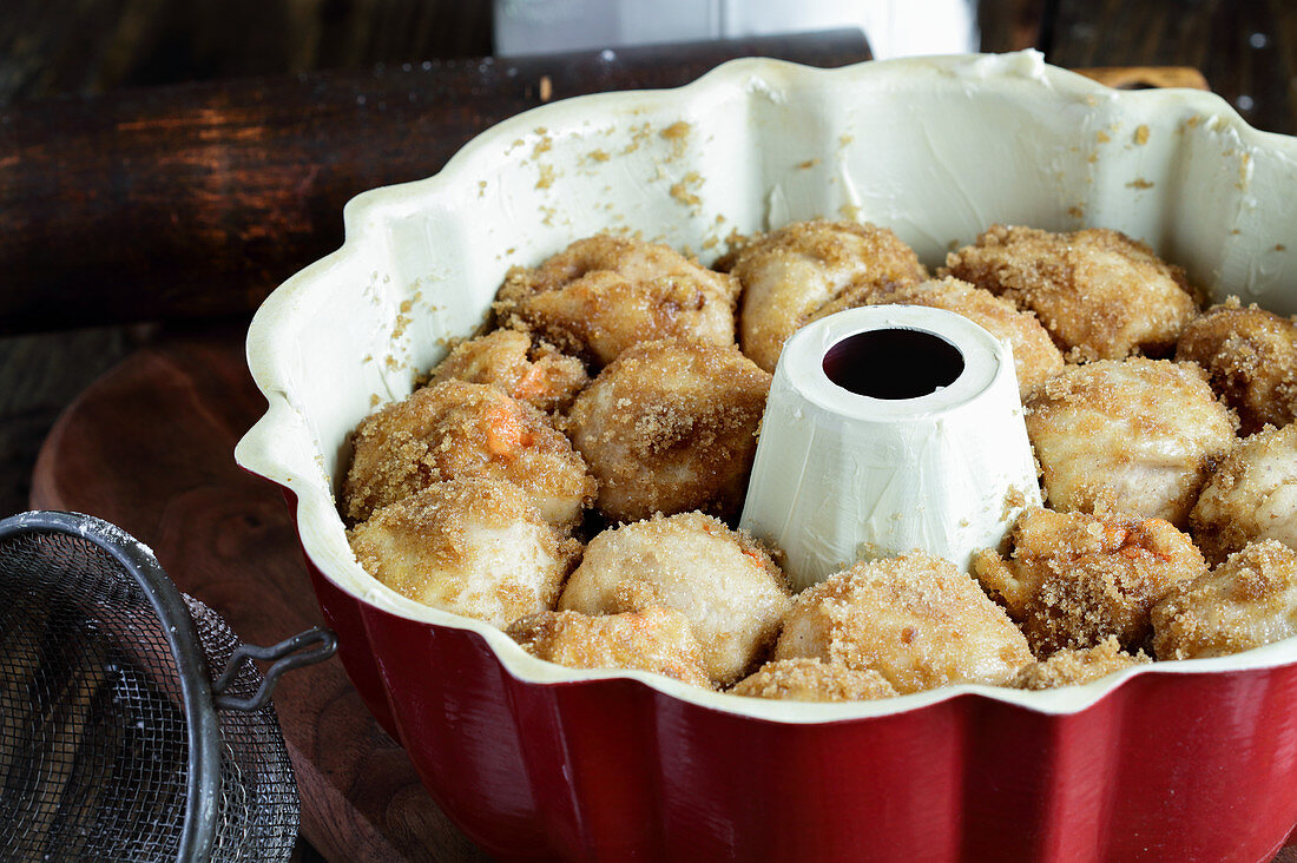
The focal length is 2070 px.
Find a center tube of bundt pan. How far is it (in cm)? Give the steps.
Location: (890, 442)
Endpoints: (739, 524), (1014, 377)
Apparent size = sqrt((1014 - 739)**2 + (524 - 377)**2) = 312 px
True size ~ 6.9 cm
Distance from the camera = focal length * true size / apparent size = 2070 * 6.9 / 312 = 45.8 cm
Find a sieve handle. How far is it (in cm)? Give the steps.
Location: (281, 664)
Endpoints: (212, 698), (333, 632)
Apparent size = sqrt((333 - 212)**2 + (698 - 632)**2) = 138 px
True size ~ 2.8 cm
Distance from the camera = focal length * true size / apparent size = 2070 * 2.8 / 138 = 42.0 cm
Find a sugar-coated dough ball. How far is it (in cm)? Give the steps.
Location: (907, 625)
Endpoints: (790, 612), (1026, 643)
Apparent size = sqrt((1026 - 790)**2 + (643 - 612)**2) = 238 px
True size ~ 4.9 cm
Distance from the camera = focal length * true size / apparent size = 2070 * 4.9 / 238 = 42.6 cm
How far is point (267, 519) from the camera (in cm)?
59.0
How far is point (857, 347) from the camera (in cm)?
47.5
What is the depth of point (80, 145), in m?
0.661
